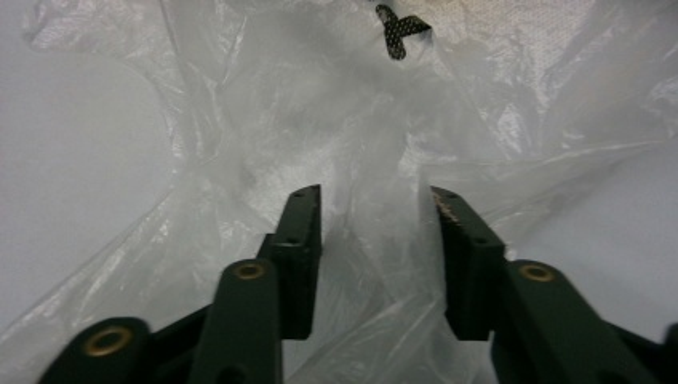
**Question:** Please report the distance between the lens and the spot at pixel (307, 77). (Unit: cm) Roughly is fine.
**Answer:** 16 centimetres

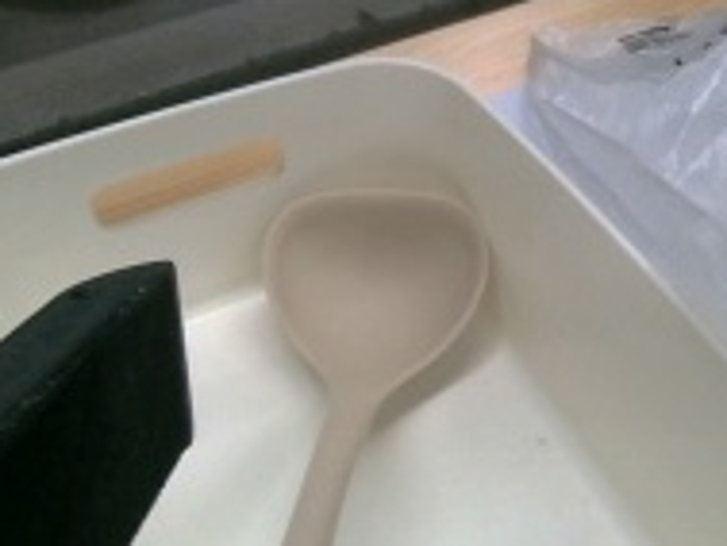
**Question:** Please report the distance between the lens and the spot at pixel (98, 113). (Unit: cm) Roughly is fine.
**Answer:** 144 centimetres

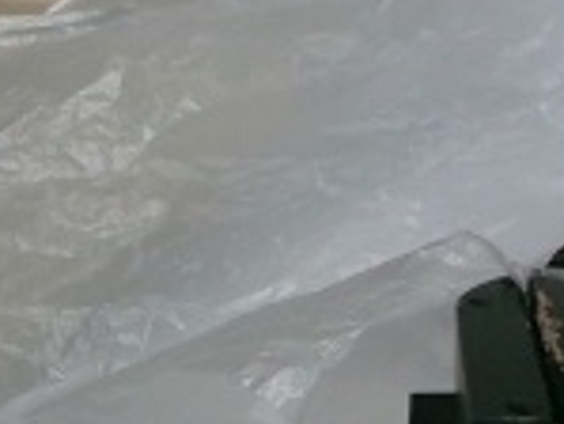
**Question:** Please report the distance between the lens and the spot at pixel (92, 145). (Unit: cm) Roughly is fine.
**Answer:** 22 centimetres

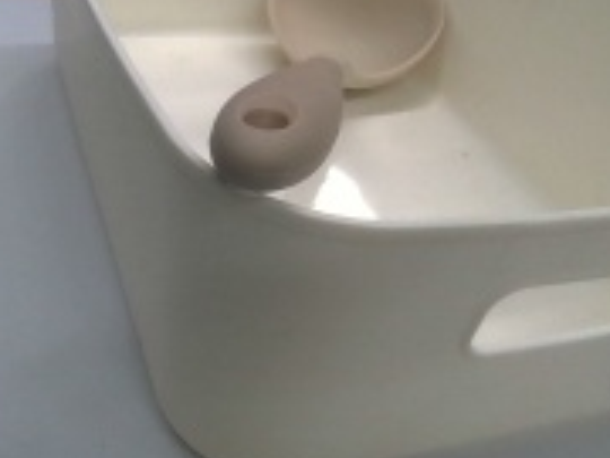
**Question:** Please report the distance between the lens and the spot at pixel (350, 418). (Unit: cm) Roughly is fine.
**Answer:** 18 centimetres

